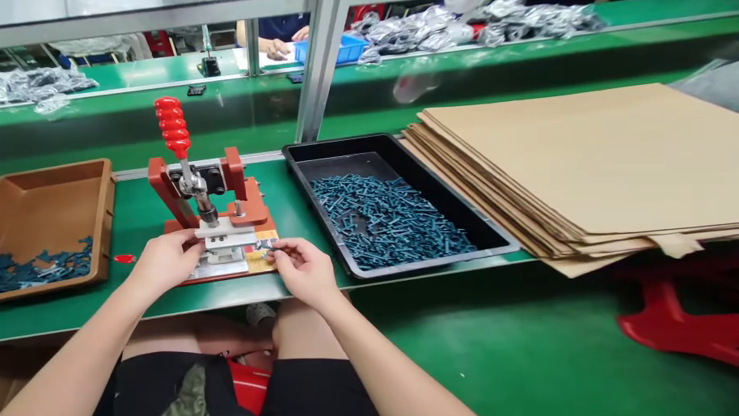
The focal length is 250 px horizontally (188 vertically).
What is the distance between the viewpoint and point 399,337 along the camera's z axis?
1192mm

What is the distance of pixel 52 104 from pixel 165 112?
41.03 inches

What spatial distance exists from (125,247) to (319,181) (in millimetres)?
431

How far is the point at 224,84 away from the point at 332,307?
113.9 cm

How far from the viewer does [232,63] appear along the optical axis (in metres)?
0.936

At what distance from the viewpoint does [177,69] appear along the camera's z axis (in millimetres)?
2395

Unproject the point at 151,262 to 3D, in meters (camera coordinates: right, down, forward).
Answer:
(-0.245, 0.092, 0.233)

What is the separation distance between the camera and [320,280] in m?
0.347

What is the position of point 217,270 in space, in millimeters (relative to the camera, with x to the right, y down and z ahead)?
(-223, 137, 354)

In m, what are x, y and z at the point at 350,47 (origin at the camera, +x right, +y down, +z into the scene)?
(-0.064, -0.827, 1.050)

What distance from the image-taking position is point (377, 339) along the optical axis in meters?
0.359

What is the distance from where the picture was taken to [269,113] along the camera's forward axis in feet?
3.491

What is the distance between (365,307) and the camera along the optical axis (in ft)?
3.918

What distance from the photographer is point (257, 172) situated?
1.748ft

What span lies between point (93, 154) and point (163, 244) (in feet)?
3.178

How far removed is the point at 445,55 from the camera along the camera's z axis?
1.288 m

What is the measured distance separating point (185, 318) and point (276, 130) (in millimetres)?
1041
